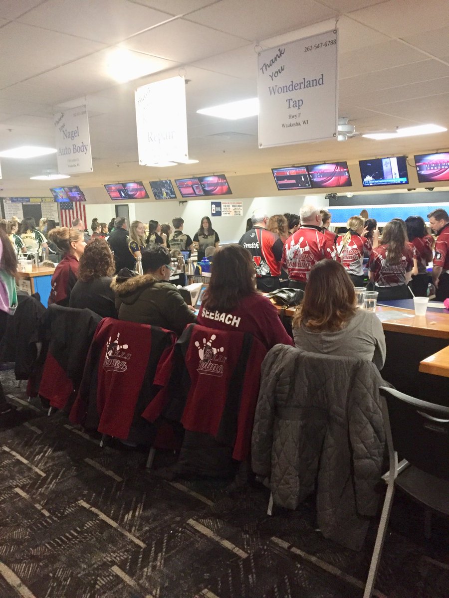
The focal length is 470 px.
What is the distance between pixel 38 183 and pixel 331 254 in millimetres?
11057

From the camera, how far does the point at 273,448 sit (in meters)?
2.06

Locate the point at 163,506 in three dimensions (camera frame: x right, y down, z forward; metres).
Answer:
(-0.31, 1.05, 2.35)

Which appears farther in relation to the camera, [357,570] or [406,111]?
[406,111]

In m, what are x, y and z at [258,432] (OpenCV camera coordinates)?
(0.15, 0.60, 2.07)

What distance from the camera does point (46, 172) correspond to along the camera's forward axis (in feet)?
32.4

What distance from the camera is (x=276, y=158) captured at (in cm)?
839

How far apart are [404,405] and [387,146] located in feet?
21.8

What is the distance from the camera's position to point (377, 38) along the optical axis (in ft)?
9.52

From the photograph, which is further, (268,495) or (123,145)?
(123,145)

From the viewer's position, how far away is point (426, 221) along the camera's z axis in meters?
10.2

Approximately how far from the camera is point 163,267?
2912mm

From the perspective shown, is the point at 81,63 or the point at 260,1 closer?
the point at 260,1

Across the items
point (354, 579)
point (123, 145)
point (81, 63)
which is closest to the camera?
point (354, 579)

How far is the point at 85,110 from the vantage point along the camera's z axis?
4.22m

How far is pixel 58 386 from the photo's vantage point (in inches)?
119

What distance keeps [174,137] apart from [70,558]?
2824 millimetres

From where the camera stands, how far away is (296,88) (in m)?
2.74

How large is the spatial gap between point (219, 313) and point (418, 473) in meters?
1.18

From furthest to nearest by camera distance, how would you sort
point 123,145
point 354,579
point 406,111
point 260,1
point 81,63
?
point 123,145, point 406,111, point 81,63, point 260,1, point 354,579

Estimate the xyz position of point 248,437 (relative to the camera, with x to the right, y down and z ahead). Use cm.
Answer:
(12, 67, 224)

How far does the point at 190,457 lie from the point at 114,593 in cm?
72

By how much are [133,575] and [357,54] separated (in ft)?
10.9
